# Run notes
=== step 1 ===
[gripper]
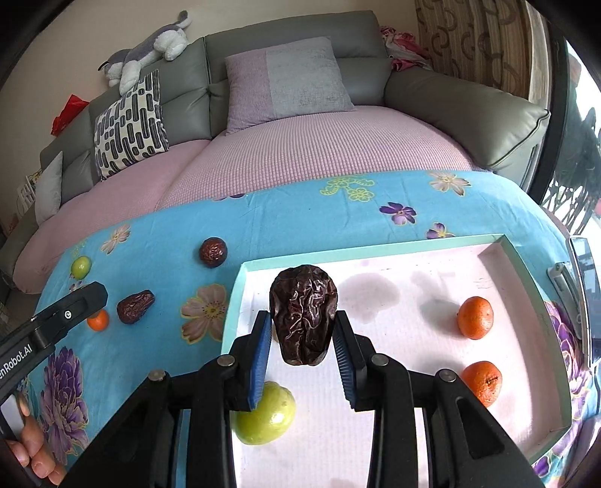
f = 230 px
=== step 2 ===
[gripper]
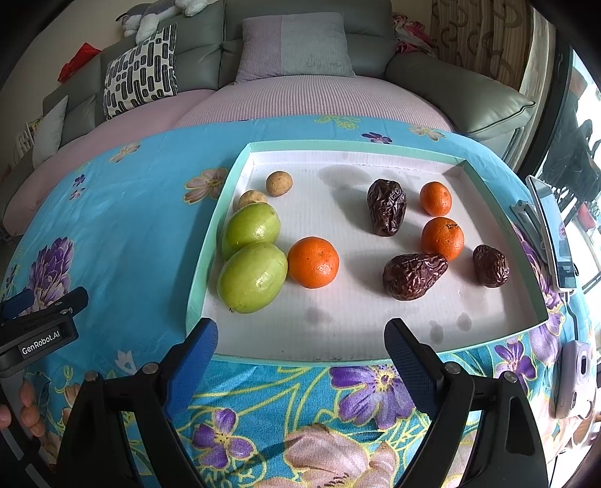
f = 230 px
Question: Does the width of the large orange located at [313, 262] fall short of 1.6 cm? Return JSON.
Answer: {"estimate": false}

